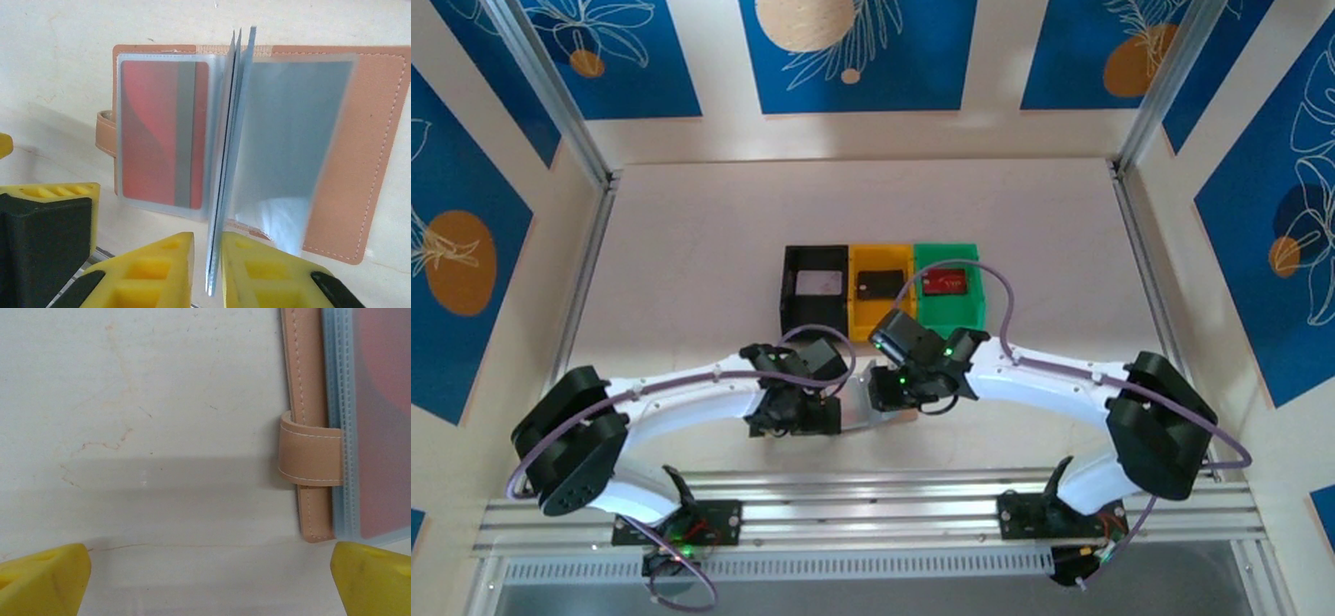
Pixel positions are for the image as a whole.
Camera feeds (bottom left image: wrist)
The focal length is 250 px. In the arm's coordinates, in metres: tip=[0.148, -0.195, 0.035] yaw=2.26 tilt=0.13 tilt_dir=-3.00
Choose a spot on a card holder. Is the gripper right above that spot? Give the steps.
Card holder: at (306, 371)
Going straight down, the gripper lands at: (206, 524)
Gap right in the image: about 0.036 m
Gap up in the image: about 0.064 m
Image right, in the arm's axes = (cos(yaw), sin(yaw)) = (cos(2.26), sin(2.26)) = (-0.636, 0.772)
Image up, in the arm's axes = (-sin(yaw), cos(yaw)) = (-0.772, -0.636)
Move = gap right * image right + gap up * image up = 0.036 * (-0.636, 0.772) + 0.064 * (-0.772, -0.636) = (-0.072, -0.013) m
Target = tip + move = (0.148, -0.195) + (-0.072, -0.013) = (0.076, -0.208) m
Distance to move = sqrt((-0.072)^2 + (-0.013)^2) = 0.073 m
Lined up (within 0.02 m)? 0.073 >= 0.02, so no
